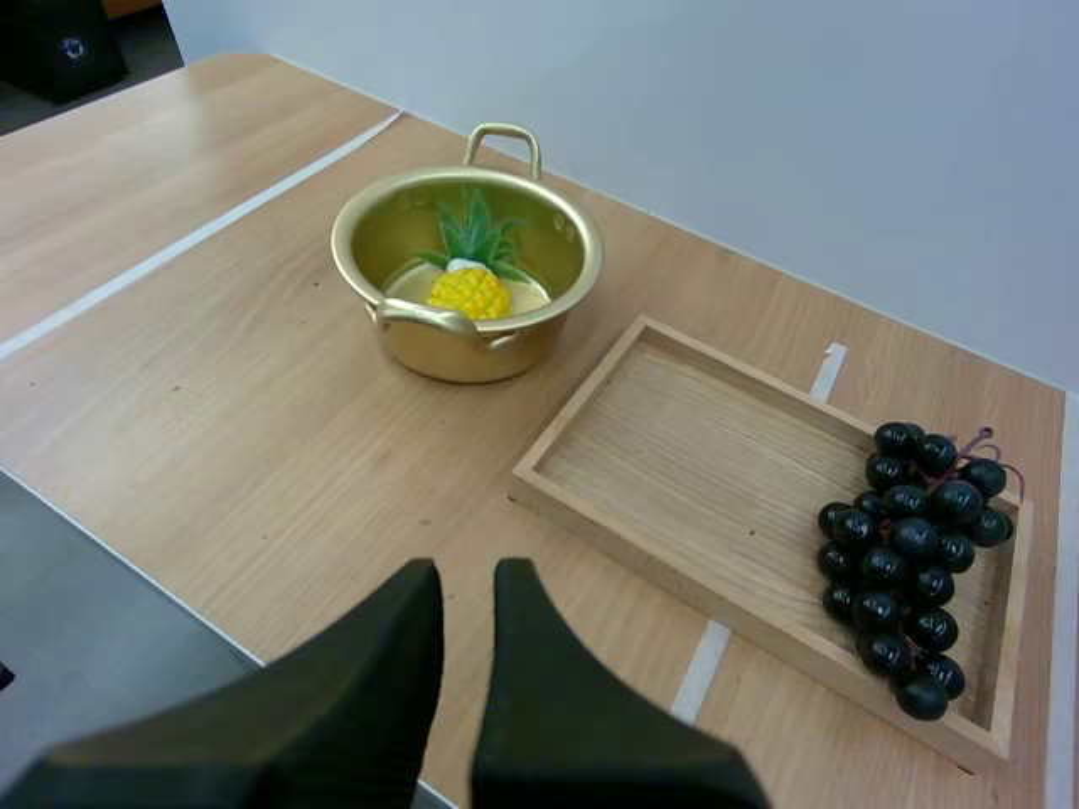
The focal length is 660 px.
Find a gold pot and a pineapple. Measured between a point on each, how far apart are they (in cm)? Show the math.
Gold pot: at (388, 223), depth ≈ 44.3 cm
Pineapple: at (477, 257), depth ≈ 43.8 cm
Difference in the image plane ≈ 6.6 cm
Depth difference = 44.3 − 43.8 = 0.5 cm
Straight-line distance = √(difference in the image plane² + depth difference²) = √(6.6² + 0.5²) = 6.6 cm
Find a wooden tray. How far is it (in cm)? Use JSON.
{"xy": [692, 464], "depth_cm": 39.0}
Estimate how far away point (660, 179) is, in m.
0.541
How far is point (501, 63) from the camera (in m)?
0.548
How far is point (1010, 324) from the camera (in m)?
0.467
